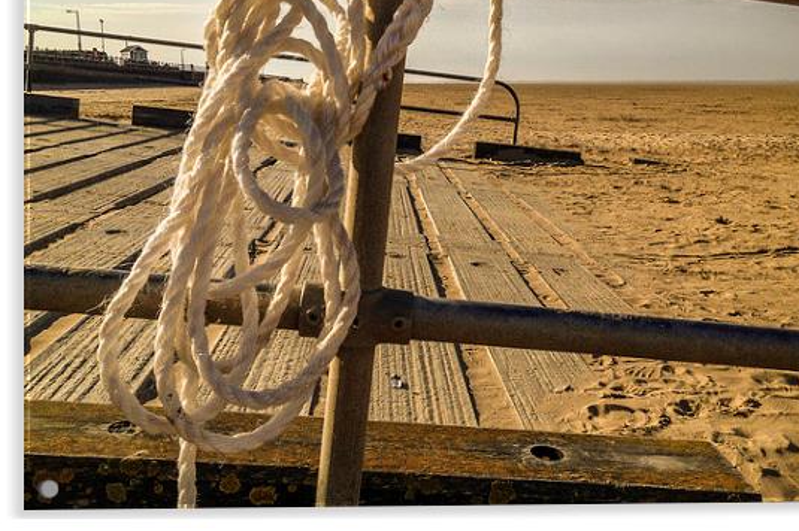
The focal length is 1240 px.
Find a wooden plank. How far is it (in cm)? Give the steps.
Position in the image: (389, 463)
Opposite edges: (30, 457), (753, 492)
Span in pixels = √((753 - 30)² + (492 - 457)²) = 724 px
Physical span ≈ 97.2 cm
Distance from the camera = focal length × physical span / span in pixels = 1240 × 97.2 / 724 = 166.5 cm
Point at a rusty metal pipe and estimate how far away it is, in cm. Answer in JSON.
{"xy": [498, 325], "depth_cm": 152.9}
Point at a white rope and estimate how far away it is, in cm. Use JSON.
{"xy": [269, 130], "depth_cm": 144.5}
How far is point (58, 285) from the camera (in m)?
1.486
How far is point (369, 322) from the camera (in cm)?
151.2
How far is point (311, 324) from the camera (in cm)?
149.9
